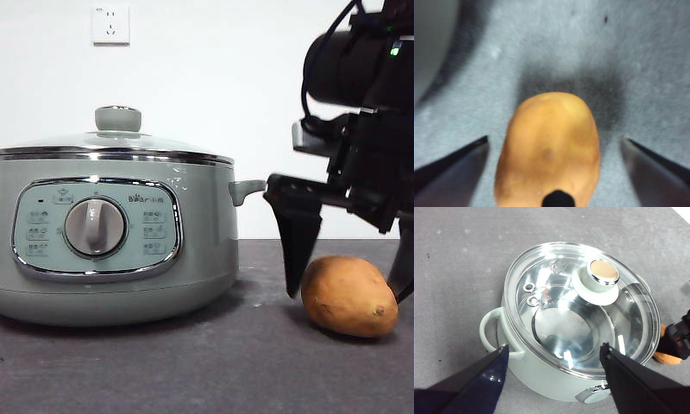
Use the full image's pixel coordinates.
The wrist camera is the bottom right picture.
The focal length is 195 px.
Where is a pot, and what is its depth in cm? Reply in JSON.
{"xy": [543, 379], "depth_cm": 26.1}
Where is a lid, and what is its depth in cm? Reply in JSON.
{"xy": [581, 310], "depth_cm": 41.7}
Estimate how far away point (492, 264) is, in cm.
46.5
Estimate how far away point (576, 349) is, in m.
0.378
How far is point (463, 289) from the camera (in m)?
0.409
